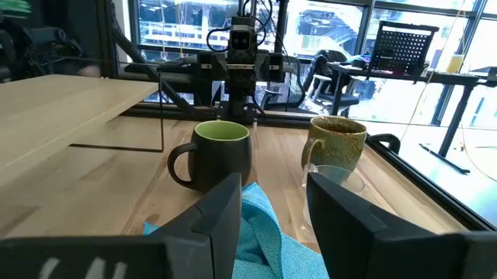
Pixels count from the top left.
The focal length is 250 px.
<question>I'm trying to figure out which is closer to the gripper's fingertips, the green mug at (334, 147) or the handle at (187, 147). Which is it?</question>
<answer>the handle</answer>
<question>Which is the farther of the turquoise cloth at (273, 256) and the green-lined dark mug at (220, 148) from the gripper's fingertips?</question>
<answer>the green-lined dark mug</answer>
